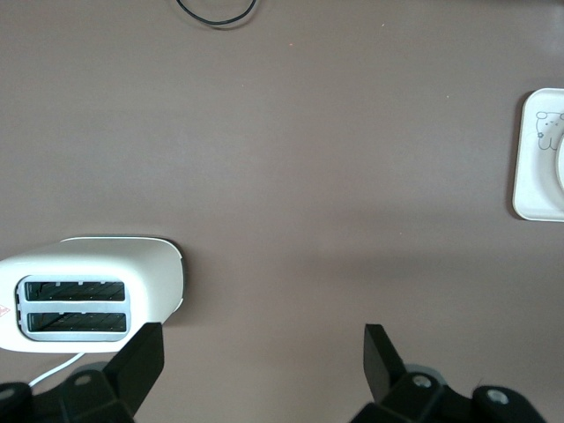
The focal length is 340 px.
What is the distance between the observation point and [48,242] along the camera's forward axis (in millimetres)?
588

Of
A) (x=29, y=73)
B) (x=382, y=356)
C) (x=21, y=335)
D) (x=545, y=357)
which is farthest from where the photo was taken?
(x=545, y=357)

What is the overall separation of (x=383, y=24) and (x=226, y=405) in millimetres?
717

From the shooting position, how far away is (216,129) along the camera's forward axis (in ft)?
1.882

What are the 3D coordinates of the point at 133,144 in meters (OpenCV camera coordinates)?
(-0.256, -0.120, 0.574)

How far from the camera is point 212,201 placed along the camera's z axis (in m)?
0.584

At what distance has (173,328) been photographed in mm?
603

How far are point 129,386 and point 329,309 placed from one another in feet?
1.679

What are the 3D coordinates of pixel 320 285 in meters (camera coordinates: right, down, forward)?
(0.062, 0.124, 0.599)

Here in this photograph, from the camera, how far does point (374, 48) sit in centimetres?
56.5

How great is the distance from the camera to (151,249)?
52.3cm

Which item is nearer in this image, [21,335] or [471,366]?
[21,335]

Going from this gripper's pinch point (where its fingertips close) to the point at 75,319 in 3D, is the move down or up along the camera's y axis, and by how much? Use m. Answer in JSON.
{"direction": "down", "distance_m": 0.086}

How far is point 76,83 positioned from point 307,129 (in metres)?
0.395

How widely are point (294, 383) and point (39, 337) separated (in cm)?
40.6

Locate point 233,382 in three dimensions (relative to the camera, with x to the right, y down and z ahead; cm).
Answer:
(-9.2, 30.1, 61.2)

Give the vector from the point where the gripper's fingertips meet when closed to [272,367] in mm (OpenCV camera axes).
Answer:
(-11, 212, 446)

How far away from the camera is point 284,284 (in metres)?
0.598

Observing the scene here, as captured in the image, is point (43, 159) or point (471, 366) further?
point (471, 366)

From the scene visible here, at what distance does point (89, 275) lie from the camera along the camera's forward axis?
0.437m

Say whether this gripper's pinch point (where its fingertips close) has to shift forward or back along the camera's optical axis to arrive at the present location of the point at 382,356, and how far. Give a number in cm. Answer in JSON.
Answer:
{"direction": "back", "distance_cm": 4.2}

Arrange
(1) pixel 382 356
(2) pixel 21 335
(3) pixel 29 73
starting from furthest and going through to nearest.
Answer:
(3) pixel 29 73, (2) pixel 21 335, (1) pixel 382 356

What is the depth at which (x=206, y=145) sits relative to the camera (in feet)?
1.889

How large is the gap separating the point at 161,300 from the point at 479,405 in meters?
0.454

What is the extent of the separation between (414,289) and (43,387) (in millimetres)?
685

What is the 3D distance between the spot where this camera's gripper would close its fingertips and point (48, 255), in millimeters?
422
